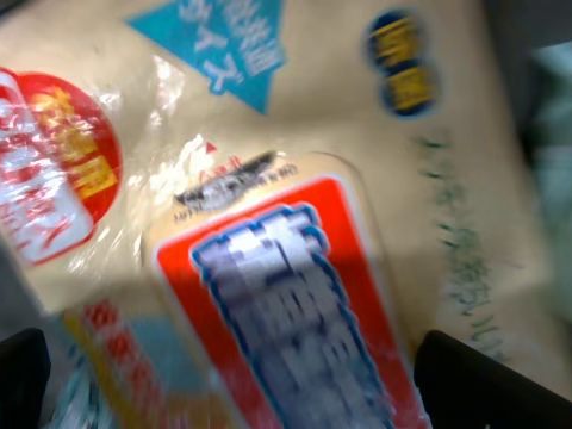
Sideways distance, fingertips to the red-bordered label at column 33, row 141? Round it. Spell it out.
Left four centimetres

For the tool to point directly at the red-bordered label at column 33, row 141, does it move up or down in the camera picture?
Up

Is the robot's tool lined up with the snack bag at column 193, row 137, allowing 3.3 centimetres of error? Reply YES or NO.
NO

